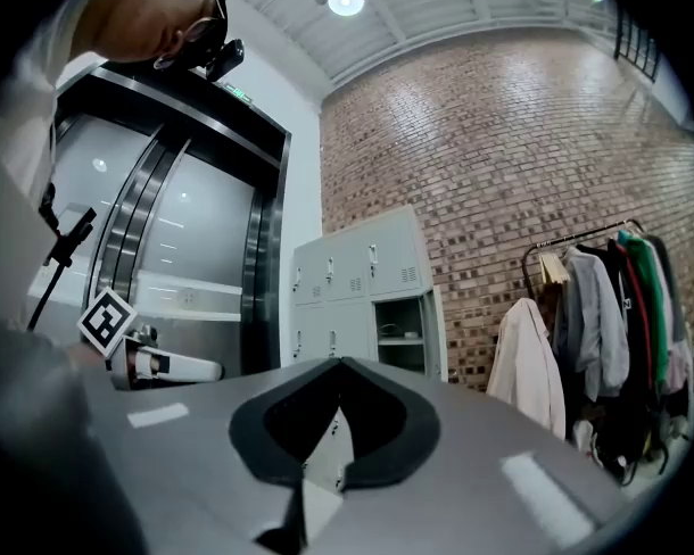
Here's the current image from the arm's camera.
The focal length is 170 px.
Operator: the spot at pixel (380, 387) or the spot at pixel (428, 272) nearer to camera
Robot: The spot at pixel (380, 387).
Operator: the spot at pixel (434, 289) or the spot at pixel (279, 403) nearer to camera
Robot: The spot at pixel (279, 403).
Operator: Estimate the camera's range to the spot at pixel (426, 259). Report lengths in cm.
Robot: Roughly 71.7 cm.
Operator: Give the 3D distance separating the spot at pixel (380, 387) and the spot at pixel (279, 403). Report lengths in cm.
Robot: Roughly 4.4 cm.
